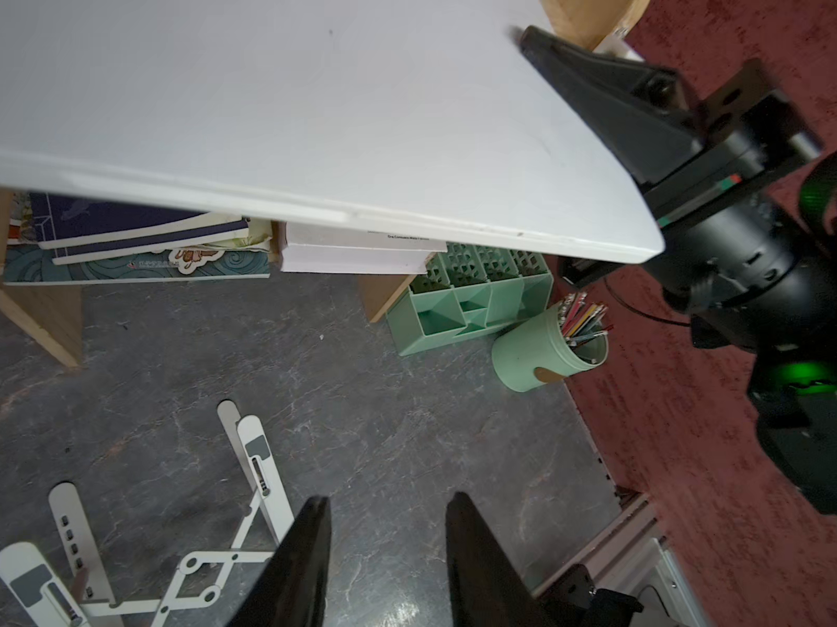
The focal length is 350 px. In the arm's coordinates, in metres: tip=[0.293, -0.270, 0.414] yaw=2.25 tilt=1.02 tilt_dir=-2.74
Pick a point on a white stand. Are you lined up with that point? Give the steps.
White stand: at (54, 606)
Going straight down, the gripper lands at: (254, 513)
Gap right in the picture ≈ -0.142 m
Gap up in the picture ≈ -0.056 m
Picture right, in the arm's axes = (cos(yaw), sin(yaw)) = (cos(2.25), sin(2.25)) = (-0.628, 0.778)
Picture up, in the arm's axes = (-sin(yaw), cos(yaw)) = (-0.778, -0.628)
Move = gap right · picture right + gap up · picture up = -0.142 · (-0.628, 0.778) + (-0.056) · (-0.778, -0.628) = (0.133, -0.075) m
Goal = tip + move = (0.293, -0.270) + (0.133, -0.075) = (0.426, -0.345) m
Distance to move = √(0.133² + (-0.075)²) = 0.153 m
Lined up (within 0.02 m)? 0.153 ≥ 0.02, so no
